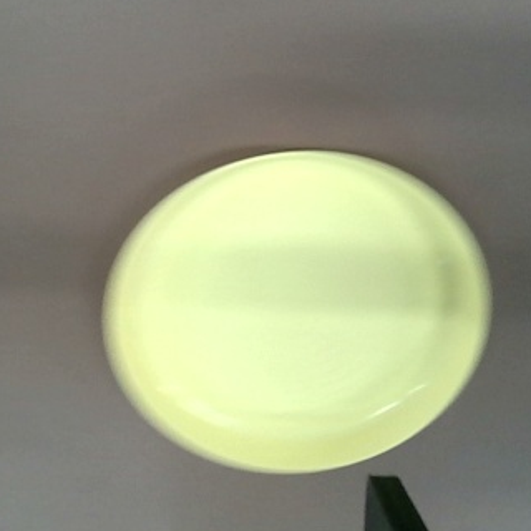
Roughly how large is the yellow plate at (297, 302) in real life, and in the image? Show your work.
True size ~ 18.7 cm
Opposite edges: (105, 311), (488, 311)
Size in pixels = 488 - 105 = 383 px
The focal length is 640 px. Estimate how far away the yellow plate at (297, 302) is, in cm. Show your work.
Distance = focal length * true size / size in pixels = 640 * 18.7 / 383 = 31.2 cm
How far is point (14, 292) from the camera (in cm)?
32.9
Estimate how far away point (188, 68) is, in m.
0.28
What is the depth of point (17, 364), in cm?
34.7
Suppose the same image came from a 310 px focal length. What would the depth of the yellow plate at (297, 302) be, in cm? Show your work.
Distance = focal length * true size / size in pixels = 310 * 18.7 / 383 = 15.1 cm
